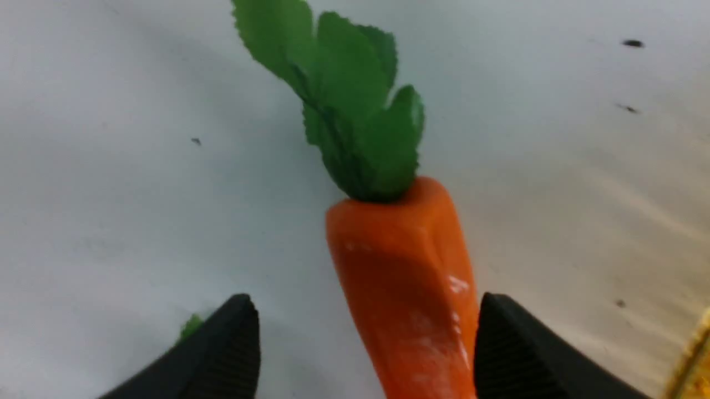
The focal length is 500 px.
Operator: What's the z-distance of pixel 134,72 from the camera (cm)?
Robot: The depth is 16.9 cm.
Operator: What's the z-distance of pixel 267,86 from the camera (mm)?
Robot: Maybe 165 mm.
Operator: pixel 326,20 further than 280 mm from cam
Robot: no
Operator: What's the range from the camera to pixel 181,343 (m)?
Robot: 0.088 m from the camera.
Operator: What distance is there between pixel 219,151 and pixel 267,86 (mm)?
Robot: ~27 mm
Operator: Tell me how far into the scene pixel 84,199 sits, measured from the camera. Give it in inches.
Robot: Roughly 6.6 in.
